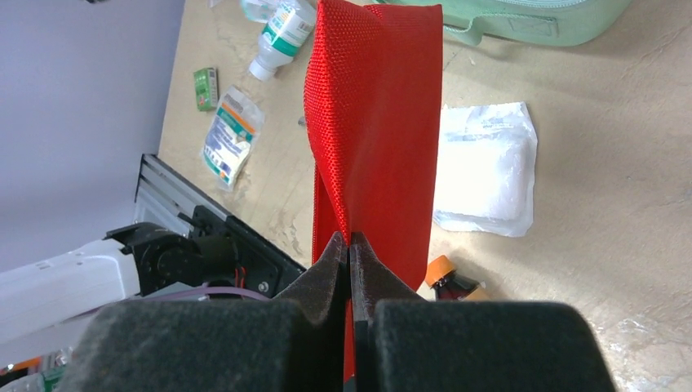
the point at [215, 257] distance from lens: 18.2 in.
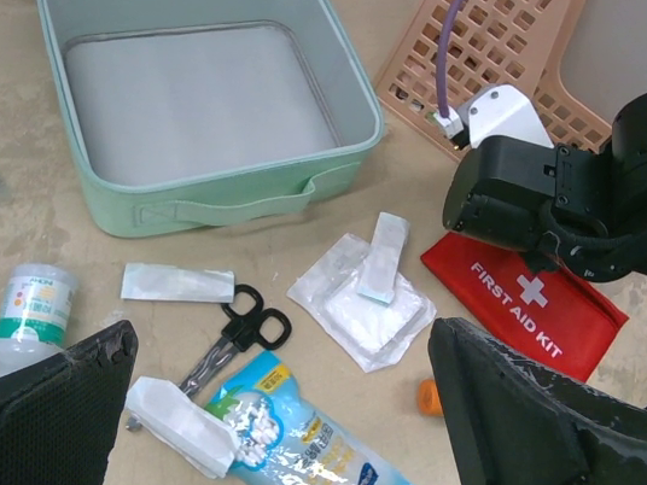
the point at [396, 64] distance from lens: 20.7 in.
